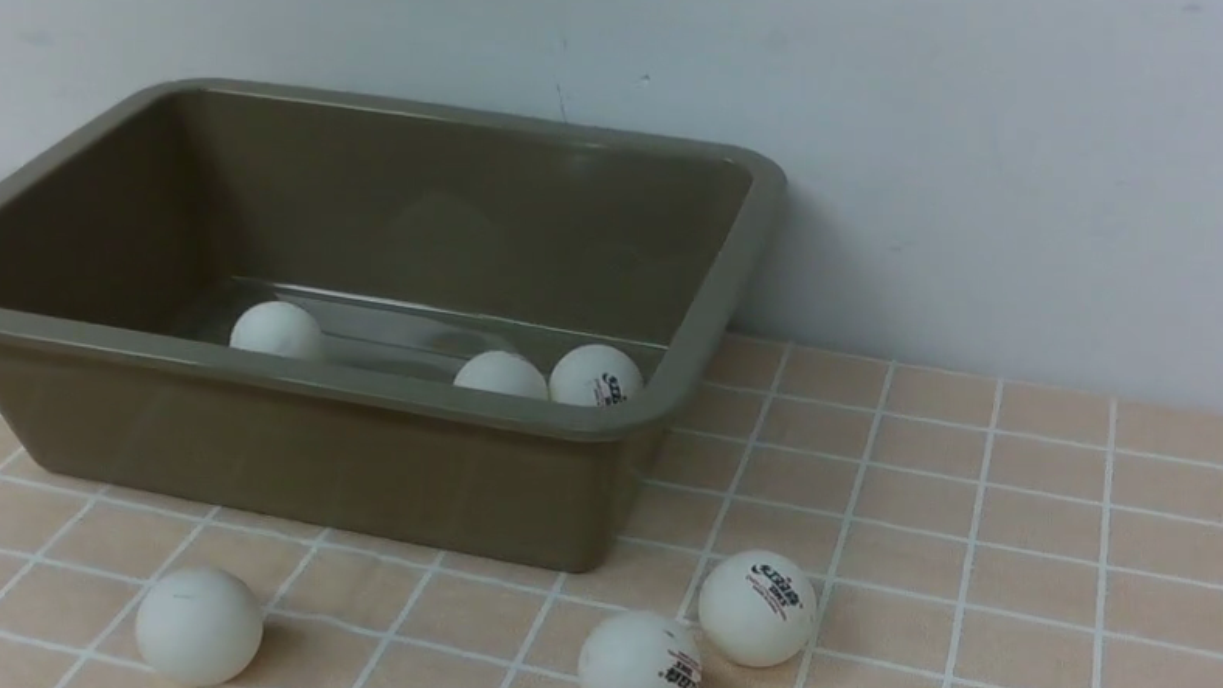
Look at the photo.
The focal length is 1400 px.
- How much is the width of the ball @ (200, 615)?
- 4.0cm, roughly.
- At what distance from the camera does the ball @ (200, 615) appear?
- Its depth is about 46.3cm.
